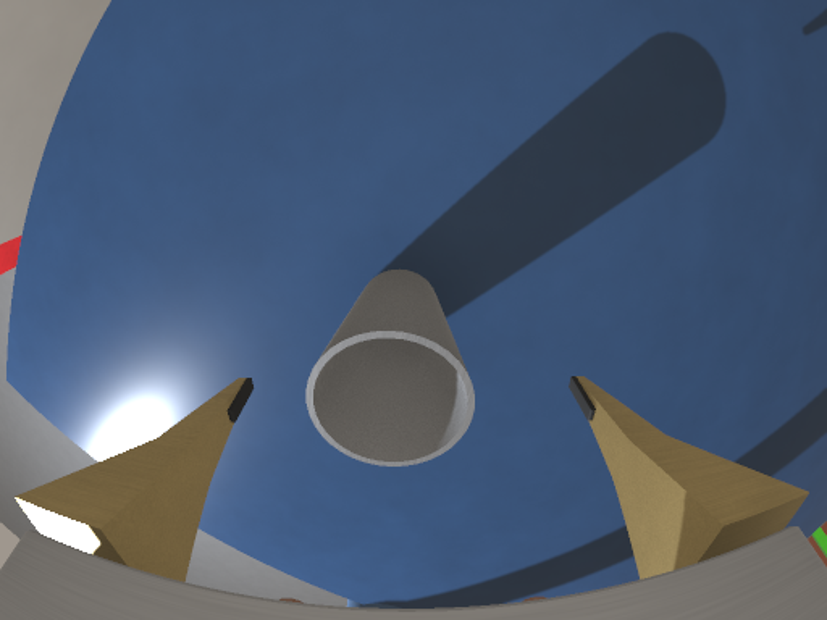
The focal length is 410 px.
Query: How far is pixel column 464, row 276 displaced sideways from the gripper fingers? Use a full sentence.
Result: The off-center distance of pixel column 464, row 276 from the gripper centerline is 0.033 m to the right.
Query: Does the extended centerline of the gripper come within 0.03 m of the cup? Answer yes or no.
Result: no
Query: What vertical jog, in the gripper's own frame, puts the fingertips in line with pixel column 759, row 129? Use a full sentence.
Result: In the wrist view, the vertical jog that puts the tool tip in line with pixel column 759, row 129 is 0.110 m up.
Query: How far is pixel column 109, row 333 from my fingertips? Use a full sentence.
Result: Distance from the claw tips to pixel column 109, row 333 is estimated at 0.286 m.
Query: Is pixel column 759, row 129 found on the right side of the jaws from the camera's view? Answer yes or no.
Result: yes
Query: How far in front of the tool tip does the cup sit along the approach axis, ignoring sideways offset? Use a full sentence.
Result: Along where the gripper points, the separation between its tips and the cup is 0.090 m.
